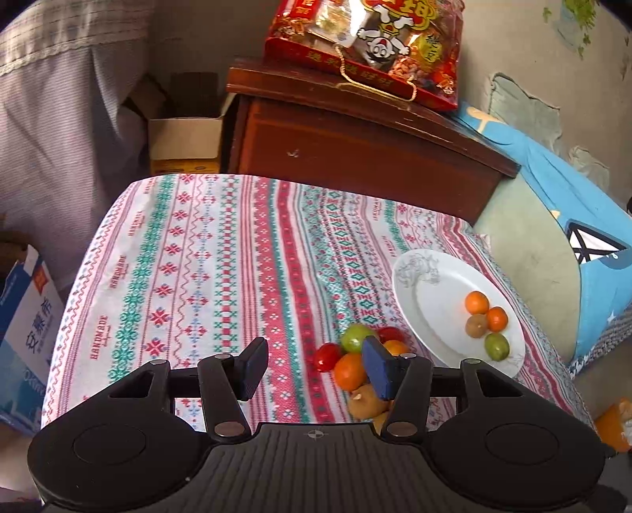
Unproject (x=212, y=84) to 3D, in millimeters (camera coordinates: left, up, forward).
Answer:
(256, 455, 574)

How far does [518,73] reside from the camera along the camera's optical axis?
0.602 m

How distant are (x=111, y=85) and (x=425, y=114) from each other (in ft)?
1.520

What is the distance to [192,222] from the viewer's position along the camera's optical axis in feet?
1.015

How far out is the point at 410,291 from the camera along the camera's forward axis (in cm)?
31.7

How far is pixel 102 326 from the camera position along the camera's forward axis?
187 mm

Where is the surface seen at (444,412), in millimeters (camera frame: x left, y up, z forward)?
(-114, -126, 225)

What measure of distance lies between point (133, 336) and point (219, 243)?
0.138 meters

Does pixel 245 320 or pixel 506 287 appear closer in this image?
pixel 245 320

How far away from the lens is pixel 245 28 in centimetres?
49.2

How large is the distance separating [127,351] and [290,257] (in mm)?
189

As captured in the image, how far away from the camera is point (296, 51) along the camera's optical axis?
419 millimetres

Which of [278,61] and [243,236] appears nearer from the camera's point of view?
[243,236]

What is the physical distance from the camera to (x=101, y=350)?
0.571 feet

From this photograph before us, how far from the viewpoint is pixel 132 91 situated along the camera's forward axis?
0.345 m

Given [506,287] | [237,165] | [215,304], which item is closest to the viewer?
[215,304]

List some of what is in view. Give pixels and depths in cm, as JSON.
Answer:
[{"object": "patterned tablecloth", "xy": [221, 253], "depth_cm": 29.0}, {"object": "white plate", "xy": [435, 312], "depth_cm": 31.3}, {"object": "red snack bag", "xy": [371, 43], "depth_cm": 40.6}, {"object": "dark wooden cabinet", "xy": [356, 138], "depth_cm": 35.0}]

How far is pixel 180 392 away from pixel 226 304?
0.536ft
